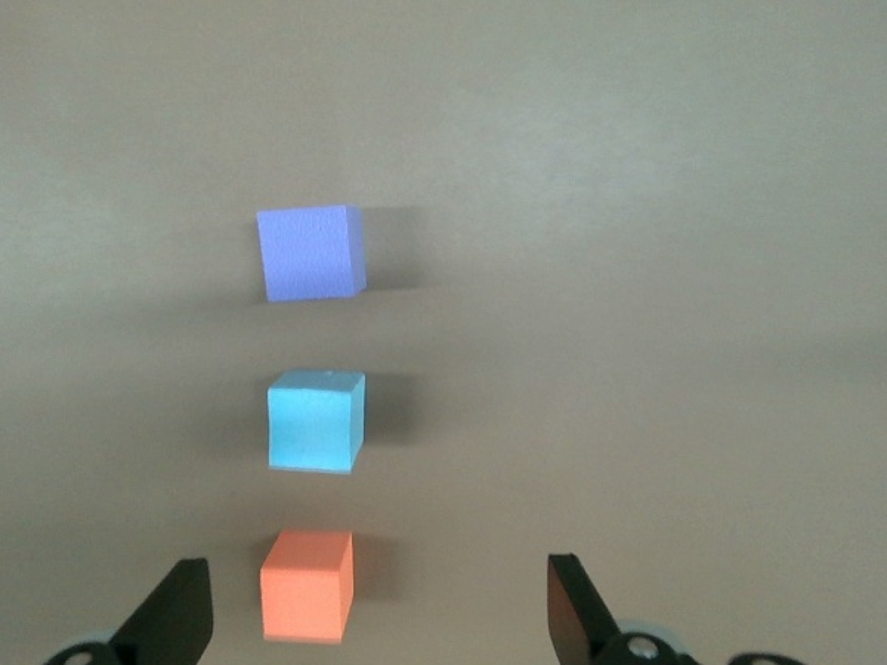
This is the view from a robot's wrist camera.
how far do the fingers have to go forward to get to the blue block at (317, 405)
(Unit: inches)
The blue block at (317, 405) is 9.4 in ahead.
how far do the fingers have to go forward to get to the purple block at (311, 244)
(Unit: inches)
The purple block at (311, 244) is 8.8 in ahead.
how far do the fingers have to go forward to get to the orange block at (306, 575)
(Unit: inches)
The orange block at (306, 575) is 10.2 in ahead.
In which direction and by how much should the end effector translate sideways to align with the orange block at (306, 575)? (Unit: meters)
Estimate: 0.072 m left.
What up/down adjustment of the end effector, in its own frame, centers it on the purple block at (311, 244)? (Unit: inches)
The gripper should go 4.3 in up.
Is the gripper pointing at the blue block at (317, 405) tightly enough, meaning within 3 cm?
Nope.
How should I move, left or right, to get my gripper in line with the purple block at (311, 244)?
For the purple block at (311, 244), it's left.
